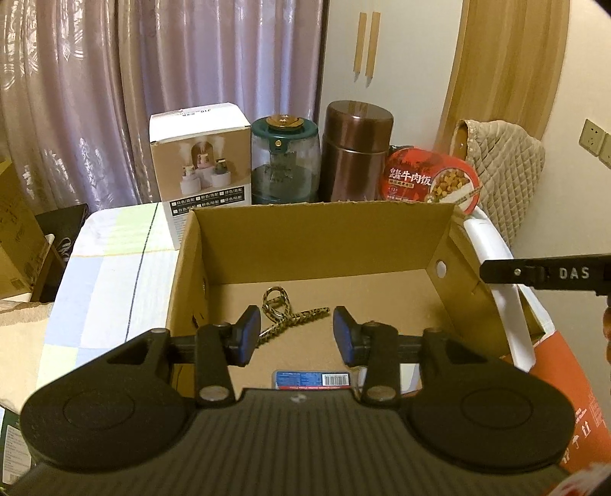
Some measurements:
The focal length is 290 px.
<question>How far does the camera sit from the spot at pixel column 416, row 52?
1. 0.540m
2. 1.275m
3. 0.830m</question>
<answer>1.</answer>
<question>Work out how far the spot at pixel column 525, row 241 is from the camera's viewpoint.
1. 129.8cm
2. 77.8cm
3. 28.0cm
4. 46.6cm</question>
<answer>2.</answer>
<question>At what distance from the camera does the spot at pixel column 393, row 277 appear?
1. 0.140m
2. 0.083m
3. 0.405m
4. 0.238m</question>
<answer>3.</answer>
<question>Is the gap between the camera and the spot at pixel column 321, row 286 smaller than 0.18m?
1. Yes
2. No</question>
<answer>2.</answer>
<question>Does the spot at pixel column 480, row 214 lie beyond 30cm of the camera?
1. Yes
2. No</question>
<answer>1.</answer>
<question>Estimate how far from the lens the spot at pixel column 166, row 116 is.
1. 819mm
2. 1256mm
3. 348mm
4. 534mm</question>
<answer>3.</answer>
